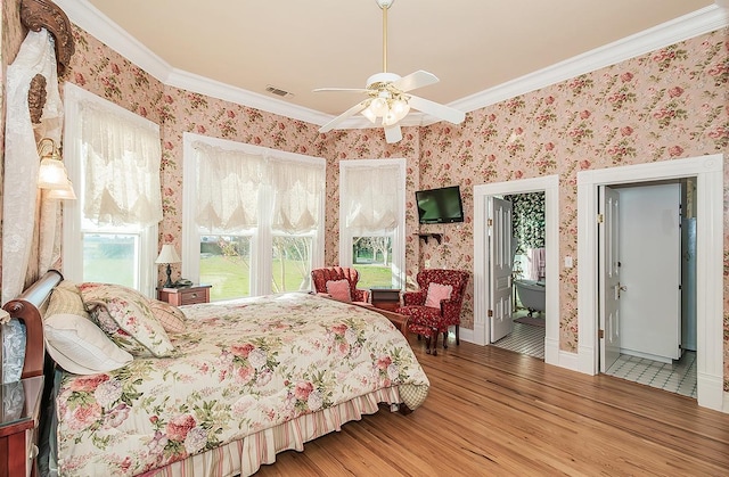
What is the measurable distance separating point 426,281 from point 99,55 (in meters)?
4.27

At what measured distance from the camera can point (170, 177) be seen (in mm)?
3945

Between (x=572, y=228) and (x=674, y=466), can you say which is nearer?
(x=674, y=466)

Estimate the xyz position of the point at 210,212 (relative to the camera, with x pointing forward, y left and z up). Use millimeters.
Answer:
(4184, 1889, 321)

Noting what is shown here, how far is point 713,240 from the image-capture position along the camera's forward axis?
2.85 meters

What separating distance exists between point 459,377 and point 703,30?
3764mm

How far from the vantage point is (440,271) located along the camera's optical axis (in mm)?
4734

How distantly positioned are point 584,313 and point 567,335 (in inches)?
12.7

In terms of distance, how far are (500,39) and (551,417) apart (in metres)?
3.32

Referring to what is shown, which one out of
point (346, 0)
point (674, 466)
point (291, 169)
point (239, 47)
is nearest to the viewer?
point (674, 466)

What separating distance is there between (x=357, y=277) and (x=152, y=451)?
3.52 metres

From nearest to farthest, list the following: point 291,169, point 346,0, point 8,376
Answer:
point 8,376
point 346,0
point 291,169

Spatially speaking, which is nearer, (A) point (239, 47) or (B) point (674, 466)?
(B) point (674, 466)

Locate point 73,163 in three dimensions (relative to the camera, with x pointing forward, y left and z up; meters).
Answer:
(2.84, 2.42, 0.62)

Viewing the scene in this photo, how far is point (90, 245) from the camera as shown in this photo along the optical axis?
10.2ft

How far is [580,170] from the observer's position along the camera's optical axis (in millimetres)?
3664

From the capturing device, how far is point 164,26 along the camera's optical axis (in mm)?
3055

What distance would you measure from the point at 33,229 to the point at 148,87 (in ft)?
7.97

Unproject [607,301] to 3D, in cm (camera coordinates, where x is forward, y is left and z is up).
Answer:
(374, -266, -69)

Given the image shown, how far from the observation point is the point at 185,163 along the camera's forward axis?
160 inches

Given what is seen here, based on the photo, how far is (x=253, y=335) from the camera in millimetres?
2154

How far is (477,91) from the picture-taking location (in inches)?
174

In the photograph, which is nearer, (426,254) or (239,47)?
(239,47)
